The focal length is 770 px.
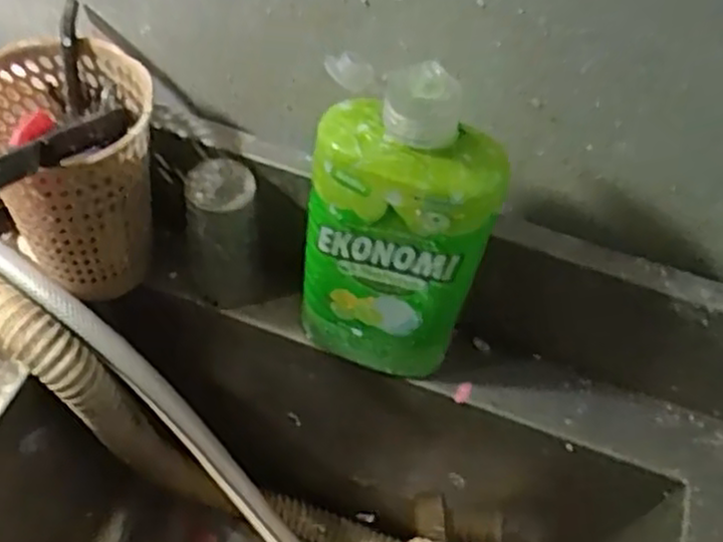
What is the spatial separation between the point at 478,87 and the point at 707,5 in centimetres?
11.1

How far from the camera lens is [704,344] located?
447 millimetres

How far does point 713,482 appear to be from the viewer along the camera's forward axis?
474 millimetres

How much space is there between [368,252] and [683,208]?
174 millimetres

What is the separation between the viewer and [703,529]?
45.6 centimetres

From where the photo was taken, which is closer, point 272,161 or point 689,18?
point 689,18

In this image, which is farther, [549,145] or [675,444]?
[675,444]

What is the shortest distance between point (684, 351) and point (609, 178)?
11.8 cm

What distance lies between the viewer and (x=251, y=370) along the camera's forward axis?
545mm

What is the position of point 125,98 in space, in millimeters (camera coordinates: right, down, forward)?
(-139, -101, 447)

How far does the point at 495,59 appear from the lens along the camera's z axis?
387mm

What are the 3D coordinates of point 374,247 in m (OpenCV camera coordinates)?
(0.007, -0.012, 0.406)

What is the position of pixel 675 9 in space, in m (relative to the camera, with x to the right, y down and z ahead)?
(0.139, -0.116, 0.345)

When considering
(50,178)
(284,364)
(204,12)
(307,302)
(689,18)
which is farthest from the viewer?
(284,364)

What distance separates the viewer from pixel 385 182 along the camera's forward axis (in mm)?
359

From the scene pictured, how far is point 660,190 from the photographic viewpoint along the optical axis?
0.419 metres

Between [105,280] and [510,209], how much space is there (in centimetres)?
25.7

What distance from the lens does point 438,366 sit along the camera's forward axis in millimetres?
487

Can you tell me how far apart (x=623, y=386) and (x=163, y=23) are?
0.364 meters

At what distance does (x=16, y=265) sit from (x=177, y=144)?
0.436ft

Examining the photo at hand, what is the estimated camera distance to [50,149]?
374 millimetres

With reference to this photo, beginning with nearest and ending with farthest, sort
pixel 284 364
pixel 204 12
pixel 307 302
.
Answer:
pixel 204 12 → pixel 307 302 → pixel 284 364

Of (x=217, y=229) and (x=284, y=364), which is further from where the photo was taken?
(x=284, y=364)
